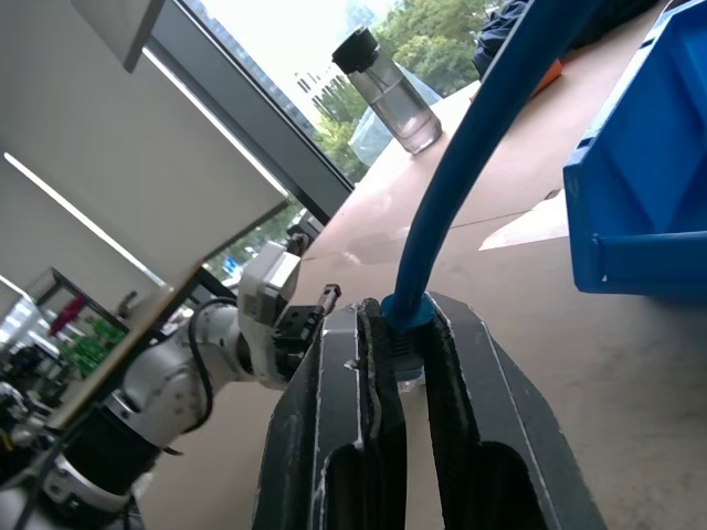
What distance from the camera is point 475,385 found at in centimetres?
6.5

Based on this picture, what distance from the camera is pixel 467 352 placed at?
72 millimetres

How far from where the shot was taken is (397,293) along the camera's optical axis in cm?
8.0

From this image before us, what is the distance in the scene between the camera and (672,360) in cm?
18.6

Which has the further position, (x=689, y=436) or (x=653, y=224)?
(x=653, y=224)

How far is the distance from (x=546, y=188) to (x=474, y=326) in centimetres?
30.8

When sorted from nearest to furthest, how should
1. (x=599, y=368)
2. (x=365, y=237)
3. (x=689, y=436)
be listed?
1. (x=689, y=436)
2. (x=599, y=368)
3. (x=365, y=237)

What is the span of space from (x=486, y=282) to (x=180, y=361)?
244mm

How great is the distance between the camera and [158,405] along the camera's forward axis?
0.331m

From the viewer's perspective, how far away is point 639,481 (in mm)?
163

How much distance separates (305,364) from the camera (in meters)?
0.072

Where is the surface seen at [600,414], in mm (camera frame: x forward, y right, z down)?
(192, 112, 67)

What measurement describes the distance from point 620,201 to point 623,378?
9.2cm

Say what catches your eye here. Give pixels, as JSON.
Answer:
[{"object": "cable", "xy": [477, 145]}]

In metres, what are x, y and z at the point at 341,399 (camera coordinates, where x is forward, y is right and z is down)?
(0.063, -0.001, 0.019)

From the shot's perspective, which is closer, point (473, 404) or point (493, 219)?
point (473, 404)

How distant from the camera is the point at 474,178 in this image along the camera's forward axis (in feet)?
0.212

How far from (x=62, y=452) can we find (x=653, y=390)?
1.210 feet
